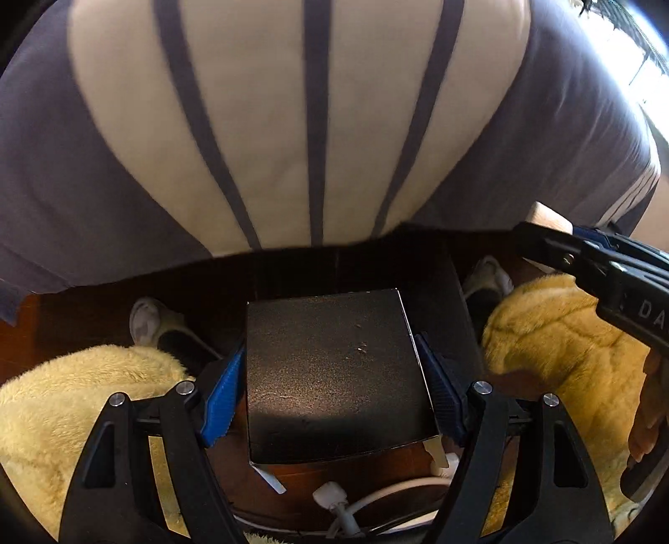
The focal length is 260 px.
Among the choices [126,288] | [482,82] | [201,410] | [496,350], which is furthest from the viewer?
[126,288]

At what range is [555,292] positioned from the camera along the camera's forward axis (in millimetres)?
273

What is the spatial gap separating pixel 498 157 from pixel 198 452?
215 mm

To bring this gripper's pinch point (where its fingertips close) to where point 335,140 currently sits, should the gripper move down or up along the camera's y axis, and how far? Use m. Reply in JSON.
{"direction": "up", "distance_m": 0.100}

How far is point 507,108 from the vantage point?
0.099 m

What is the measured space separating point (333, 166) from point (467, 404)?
13.2 centimetres

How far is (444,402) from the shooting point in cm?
7.4

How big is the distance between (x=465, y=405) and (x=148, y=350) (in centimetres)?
30.2

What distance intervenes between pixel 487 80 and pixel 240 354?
171 millimetres

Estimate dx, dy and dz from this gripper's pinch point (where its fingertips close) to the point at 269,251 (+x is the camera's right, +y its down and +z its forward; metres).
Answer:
(-0.061, -0.051, 0.100)

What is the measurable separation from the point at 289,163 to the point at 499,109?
0.124m

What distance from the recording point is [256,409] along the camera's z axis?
3.18 inches

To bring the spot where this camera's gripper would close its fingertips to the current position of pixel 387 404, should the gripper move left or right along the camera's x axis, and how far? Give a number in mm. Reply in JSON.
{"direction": "right", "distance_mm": 18}

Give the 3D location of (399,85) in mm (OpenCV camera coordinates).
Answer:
(28, -82, 91)

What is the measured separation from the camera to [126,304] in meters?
0.373

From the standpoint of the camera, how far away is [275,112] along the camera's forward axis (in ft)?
0.316

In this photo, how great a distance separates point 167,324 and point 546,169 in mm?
505

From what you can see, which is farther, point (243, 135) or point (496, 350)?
point (496, 350)

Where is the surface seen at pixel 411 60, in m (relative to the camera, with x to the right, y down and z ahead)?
(0.031, -0.088, 0.078)

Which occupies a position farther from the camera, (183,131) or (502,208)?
(502,208)

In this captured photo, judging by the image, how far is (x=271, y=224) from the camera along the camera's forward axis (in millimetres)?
183

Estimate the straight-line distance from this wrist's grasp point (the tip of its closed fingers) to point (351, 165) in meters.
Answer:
0.095

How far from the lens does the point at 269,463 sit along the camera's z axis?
68 millimetres

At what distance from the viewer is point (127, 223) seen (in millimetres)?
132

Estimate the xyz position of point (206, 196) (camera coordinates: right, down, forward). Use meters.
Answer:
(-0.078, -0.044, 0.136)

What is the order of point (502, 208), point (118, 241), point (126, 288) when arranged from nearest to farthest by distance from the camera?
point (118, 241) < point (502, 208) < point (126, 288)

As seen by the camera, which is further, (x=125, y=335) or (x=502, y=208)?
(x=125, y=335)
